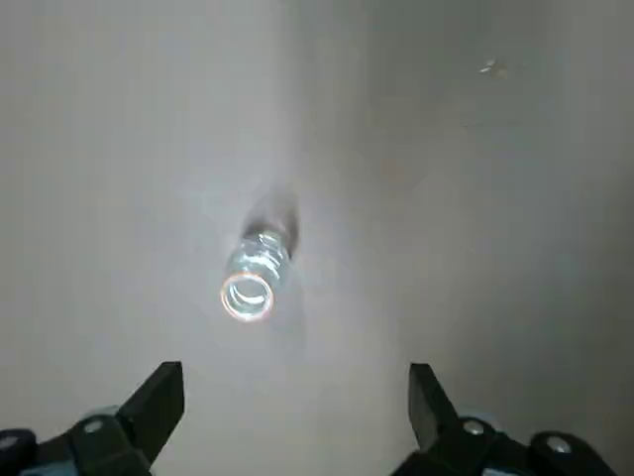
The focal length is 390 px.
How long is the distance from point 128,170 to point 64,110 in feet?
0.250

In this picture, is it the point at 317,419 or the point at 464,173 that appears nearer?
the point at 464,173

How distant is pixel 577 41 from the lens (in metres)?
0.339

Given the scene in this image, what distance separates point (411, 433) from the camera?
1.524ft

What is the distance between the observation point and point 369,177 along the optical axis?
1.235 ft

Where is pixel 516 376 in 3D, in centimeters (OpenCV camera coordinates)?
(22.9, 15.4, 44.2)

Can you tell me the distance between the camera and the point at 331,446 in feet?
1.556

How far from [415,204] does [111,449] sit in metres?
0.342

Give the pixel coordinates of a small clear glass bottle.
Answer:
[256, 278]

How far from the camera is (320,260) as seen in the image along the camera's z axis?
40.3cm

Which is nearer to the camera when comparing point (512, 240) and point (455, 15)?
point (455, 15)

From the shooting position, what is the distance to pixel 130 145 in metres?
0.368

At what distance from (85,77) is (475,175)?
14.92 inches

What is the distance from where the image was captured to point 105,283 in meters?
0.412

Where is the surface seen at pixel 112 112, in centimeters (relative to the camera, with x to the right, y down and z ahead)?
(-19.4, -12.3, 35.9)

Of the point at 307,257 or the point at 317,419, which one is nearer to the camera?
the point at 307,257

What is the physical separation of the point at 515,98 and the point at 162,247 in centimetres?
37.4

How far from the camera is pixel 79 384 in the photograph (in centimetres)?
45.1
